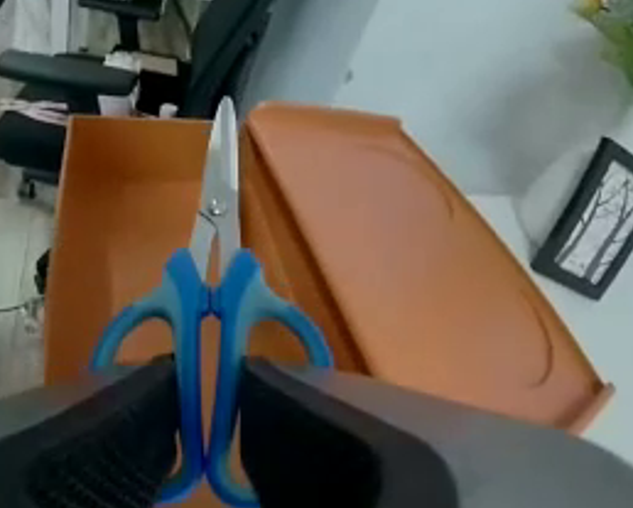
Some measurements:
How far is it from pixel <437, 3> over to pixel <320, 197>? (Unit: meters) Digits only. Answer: 0.65
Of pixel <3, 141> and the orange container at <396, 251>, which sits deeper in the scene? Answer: pixel <3, 141>
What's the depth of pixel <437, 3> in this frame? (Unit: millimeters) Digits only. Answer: 641
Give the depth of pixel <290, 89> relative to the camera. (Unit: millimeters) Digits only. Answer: 852
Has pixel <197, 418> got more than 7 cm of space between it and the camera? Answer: Yes
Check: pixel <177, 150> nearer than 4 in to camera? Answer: No
